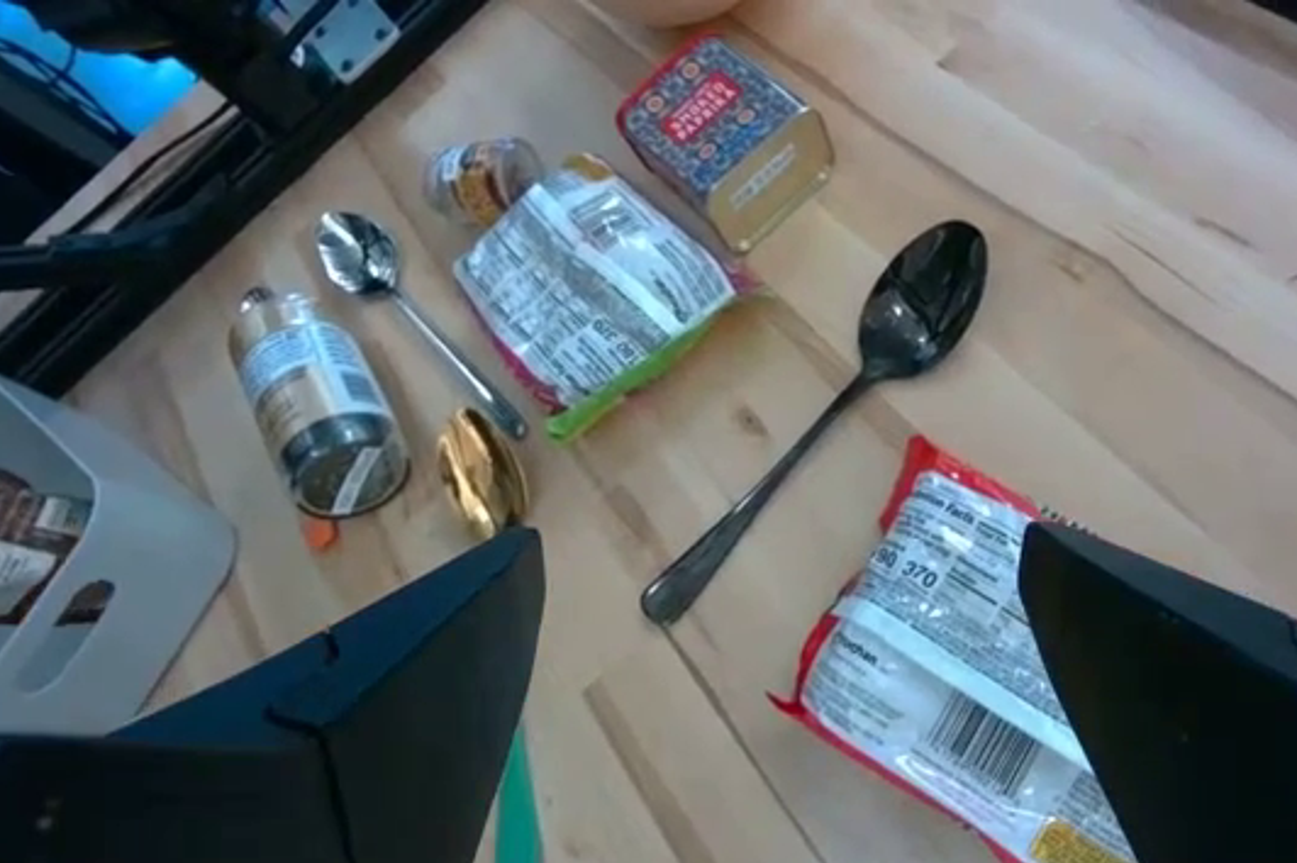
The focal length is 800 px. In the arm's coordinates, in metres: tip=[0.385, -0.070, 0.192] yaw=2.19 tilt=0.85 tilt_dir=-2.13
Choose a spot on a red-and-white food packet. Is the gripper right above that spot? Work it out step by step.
Red-and-white food packet: at (920, 686)
Where the gripper would land: (967, 687)
Error right in the picture ≈ -0.015 m
Error up in the picture ≈ 0.001 m
Picture right, in the arm's axes = (cos(yaw), sin(yaw)) = (cos(2.19), sin(2.19)) = (-0.580, 0.814)
Picture up, in the arm's axes = (-sin(yaw), cos(yaw)) = (-0.814, -0.580)
Move = error right × picture right + error up × picture up = -0.015 × (-0.580, 0.814) + 0.001 × (-0.814, -0.580) = (0.008, -0.013) m
Target = tip + move = (0.385, -0.070) + (0.008, -0.013) = (0.393, -0.083) m
Distance to move = √(0.008² + (-0.013)²) = 0.015 m
Lined up (within 0.02 m)? 0.015 < 0.02, so yes
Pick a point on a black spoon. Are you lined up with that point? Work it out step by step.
Black spoon: at (927, 293)
Where the gripper would land: (967, 687)
Error right in the picture ≈ 0.001 m
Error up in the picture ≈ 0.148 m
Picture right, in the arm's axes = (cos(yaw), sin(yaw)) = (cos(2.19), sin(2.19)) = (-0.580, 0.814)
Picture up, in the arm's axes = (-sin(yaw), cos(yaw)) = (-0.814, -0.580)
Move = error right × picture right + error up × picture up = 0.001 × (-0.580, 0.814) + 0.148 × (-0.814, -0.580) = (-0.121, -0.085) m
Target = tip + move = (0.385, -0.070) + (-0.121, -0.085) = (0.264, -0.155) m
Distance to move = √((-0.121)² + (-0.085)²) = 0.148 m
Lined up (within 0.02 m)? 0.148 ≥ 0.02, so no
